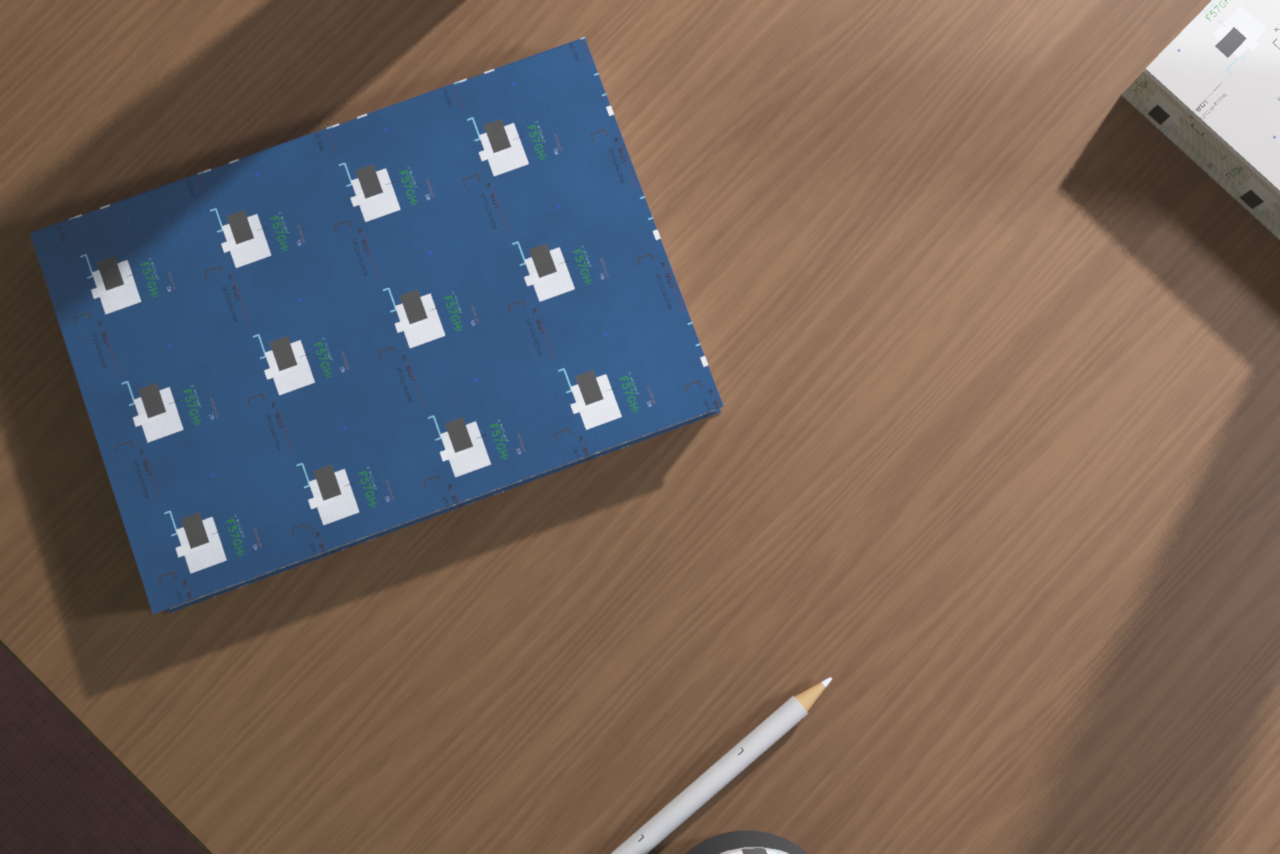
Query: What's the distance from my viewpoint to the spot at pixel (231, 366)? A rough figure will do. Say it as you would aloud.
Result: fifty-eight centimetres
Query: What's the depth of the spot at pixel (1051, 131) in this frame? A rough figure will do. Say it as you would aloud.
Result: sixty-one centimetres
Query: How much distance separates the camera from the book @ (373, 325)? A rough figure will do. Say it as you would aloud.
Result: fifty-eight centimetres
